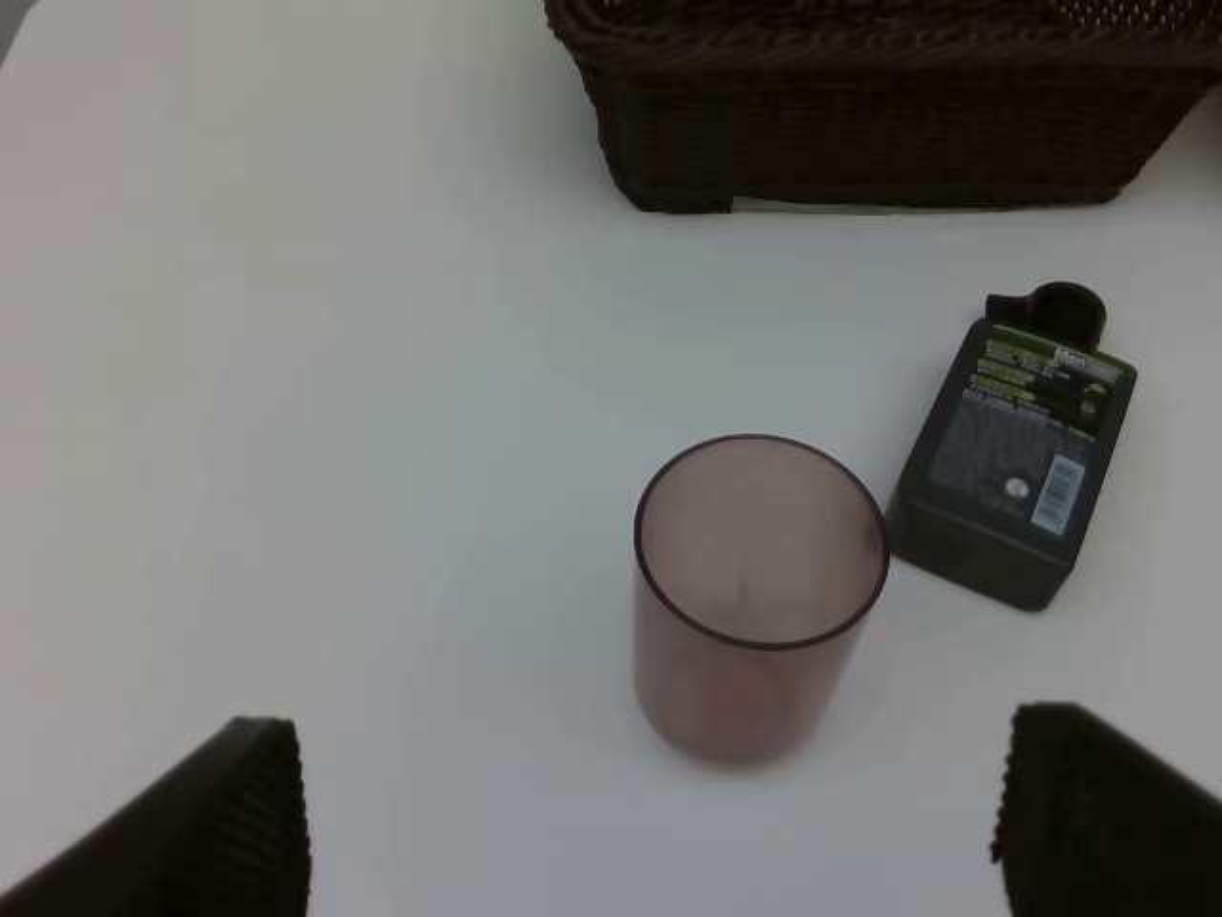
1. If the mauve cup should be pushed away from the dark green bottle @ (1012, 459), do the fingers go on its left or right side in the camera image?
right
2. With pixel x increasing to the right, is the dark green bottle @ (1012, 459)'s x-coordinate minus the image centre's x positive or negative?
positive
